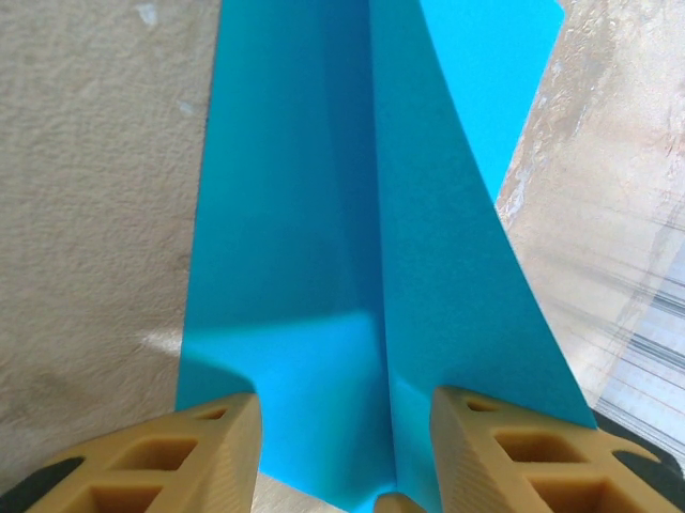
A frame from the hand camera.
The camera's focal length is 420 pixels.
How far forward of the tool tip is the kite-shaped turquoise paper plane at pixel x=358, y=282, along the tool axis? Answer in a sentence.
Counting only the direction the gripper points, the kite-shaped turquoise paper plane at pixel x=358, y=282 is ahead of the jaw tips by 14 millimeters.

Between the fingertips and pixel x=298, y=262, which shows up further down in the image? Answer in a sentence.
In the image, the fingertips appear further down.

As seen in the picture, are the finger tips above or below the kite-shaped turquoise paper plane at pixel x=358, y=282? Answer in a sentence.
The finger tips appear below the kite-shaped turquoise paper plane at pixel x=358, y=282 in the picture.

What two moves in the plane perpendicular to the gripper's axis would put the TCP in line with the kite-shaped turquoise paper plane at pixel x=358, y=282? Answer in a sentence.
It's 4 millimeters right and 24 millimeters up in the gripper's frame.

